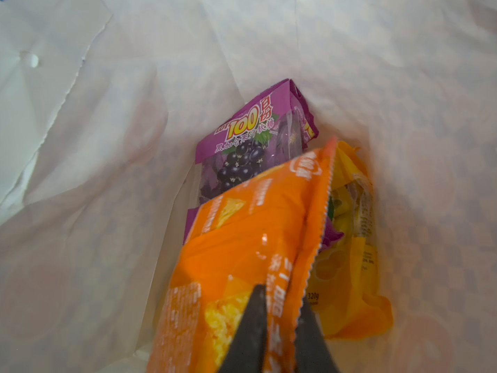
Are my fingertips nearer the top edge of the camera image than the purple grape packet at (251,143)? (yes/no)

no

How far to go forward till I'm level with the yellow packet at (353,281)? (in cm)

5.6

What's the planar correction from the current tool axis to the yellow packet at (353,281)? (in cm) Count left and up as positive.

[-5.8, -6.1]

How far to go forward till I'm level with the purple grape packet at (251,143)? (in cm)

14.6

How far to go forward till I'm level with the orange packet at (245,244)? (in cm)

1.8

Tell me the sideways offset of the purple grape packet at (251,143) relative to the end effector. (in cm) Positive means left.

2.1

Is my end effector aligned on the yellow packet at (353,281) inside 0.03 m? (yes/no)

no

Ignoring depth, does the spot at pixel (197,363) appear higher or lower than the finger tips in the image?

lower

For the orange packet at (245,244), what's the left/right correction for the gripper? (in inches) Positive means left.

0.5

